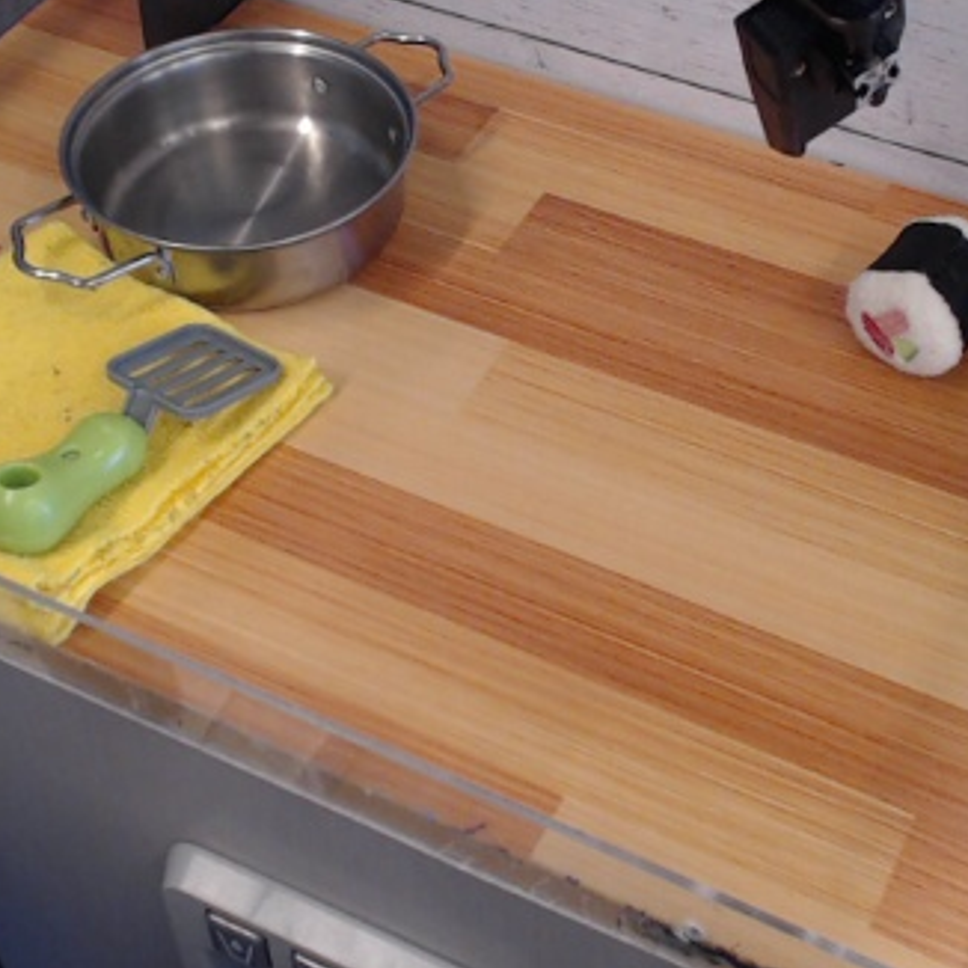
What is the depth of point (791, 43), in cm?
32.8
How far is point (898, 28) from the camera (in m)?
0.341
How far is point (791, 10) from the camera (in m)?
0.330
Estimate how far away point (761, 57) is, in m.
0.336
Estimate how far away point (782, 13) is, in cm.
33.1
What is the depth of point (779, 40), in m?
0.329
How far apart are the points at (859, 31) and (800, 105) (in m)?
0.028
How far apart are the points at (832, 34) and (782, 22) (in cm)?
1.0
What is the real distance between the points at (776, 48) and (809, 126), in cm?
3.2
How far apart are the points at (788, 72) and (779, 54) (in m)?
0.005
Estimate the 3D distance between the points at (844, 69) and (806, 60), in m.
0.009
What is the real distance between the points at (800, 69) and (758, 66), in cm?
1.1
